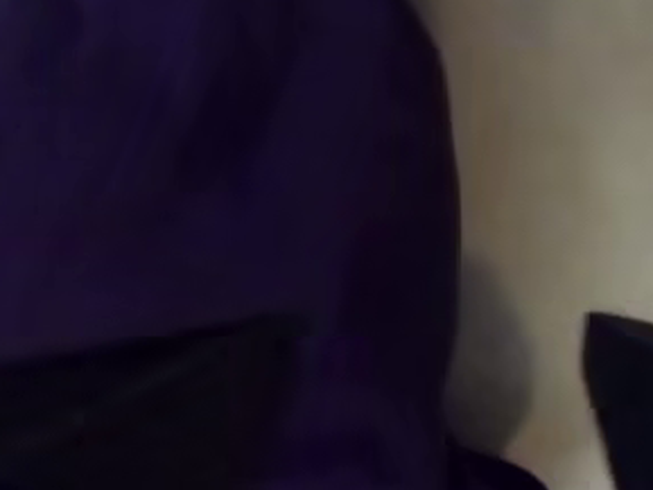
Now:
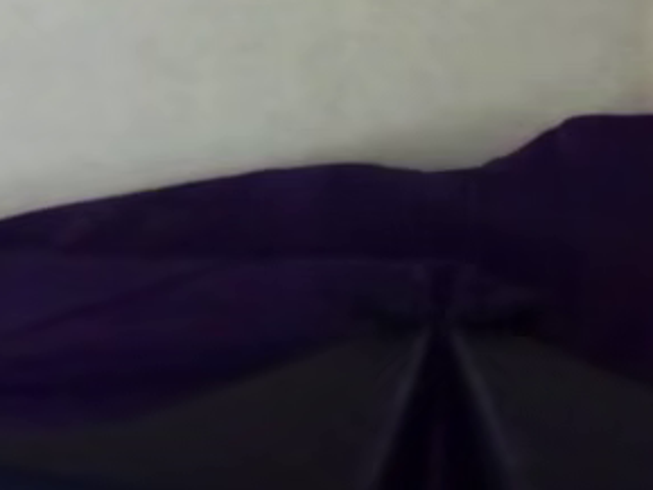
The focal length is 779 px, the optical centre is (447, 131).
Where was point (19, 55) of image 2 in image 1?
out of view
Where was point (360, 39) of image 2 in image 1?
out of view
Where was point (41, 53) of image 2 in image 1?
out of view
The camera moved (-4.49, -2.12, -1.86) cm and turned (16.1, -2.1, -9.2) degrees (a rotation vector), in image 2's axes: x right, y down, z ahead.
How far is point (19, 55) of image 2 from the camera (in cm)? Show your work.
In image 1: out of view, so can't triangulate
Depth ≈ 19.1 cm
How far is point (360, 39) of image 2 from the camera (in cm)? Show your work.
In image 1: out of view, so can't triangulate
Depth ≈ 18.2 cm
